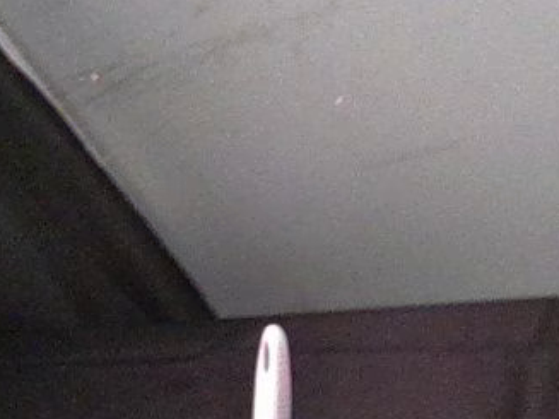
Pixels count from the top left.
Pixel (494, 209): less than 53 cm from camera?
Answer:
no
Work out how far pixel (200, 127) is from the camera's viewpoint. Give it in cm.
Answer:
~87.4 cm
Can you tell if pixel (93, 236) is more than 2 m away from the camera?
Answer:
no
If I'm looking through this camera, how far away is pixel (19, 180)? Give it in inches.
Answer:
~37.5 in
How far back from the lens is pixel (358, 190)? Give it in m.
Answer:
~0.831 m
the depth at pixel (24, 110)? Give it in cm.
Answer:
~91.7 cm
